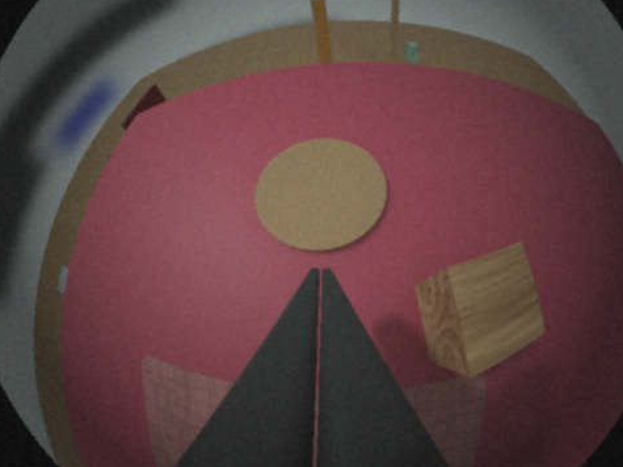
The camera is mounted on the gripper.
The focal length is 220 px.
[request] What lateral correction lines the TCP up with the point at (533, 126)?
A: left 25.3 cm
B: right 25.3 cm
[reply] B
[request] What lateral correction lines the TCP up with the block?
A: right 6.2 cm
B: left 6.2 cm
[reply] A
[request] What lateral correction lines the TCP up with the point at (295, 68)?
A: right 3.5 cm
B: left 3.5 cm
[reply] B
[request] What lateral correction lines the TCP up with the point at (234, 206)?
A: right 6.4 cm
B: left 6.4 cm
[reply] B
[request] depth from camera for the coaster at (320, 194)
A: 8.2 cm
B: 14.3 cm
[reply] B
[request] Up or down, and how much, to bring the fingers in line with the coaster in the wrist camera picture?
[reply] Up 1.3 cm.
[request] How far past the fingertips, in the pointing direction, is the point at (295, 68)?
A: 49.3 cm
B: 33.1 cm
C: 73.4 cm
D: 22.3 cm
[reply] D
